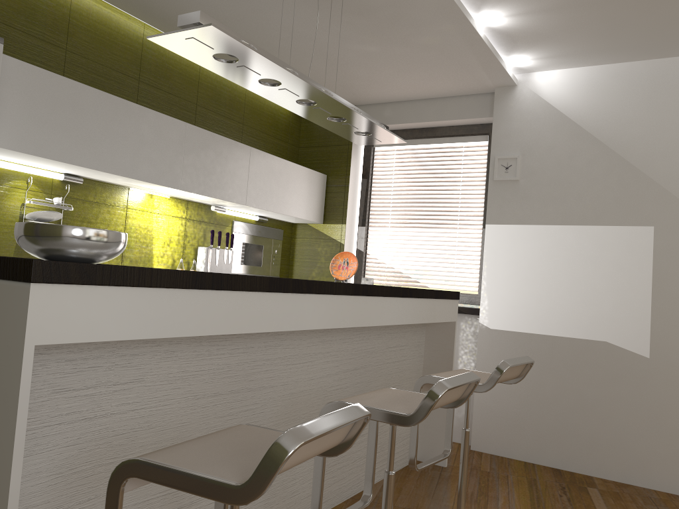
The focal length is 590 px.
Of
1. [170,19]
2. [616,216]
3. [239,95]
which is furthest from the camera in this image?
[239,95]

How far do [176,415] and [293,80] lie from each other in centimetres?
145

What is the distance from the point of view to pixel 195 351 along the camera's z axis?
2.07 metres

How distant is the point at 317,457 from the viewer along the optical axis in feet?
6.52

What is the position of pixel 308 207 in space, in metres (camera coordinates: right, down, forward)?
(-0.26, -0.40, 4.95)

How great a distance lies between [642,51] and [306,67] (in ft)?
7.32

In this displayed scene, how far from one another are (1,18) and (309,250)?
9.50ft

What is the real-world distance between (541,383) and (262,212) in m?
2.41

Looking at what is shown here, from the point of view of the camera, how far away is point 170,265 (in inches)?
161

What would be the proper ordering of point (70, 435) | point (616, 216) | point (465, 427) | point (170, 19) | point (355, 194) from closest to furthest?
point (70, 435) → point (465, 427) → point (170, 19) → point (616, 216) → point (355, 194)

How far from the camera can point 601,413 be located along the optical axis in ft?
12.6

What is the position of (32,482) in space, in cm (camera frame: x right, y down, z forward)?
(-82, 61, 157)

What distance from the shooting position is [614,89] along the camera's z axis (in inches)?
156

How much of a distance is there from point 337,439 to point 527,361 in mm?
1597

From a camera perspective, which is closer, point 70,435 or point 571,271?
point 70,435

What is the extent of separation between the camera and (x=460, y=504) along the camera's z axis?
276cm

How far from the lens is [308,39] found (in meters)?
3.76

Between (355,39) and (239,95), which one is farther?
(239,95)

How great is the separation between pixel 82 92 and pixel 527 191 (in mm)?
2937

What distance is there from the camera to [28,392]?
133 centimetres

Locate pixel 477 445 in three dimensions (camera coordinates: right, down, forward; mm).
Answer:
(991, 1378, 4235)

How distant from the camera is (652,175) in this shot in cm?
381

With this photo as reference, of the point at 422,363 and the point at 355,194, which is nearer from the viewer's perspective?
the point at 422,363
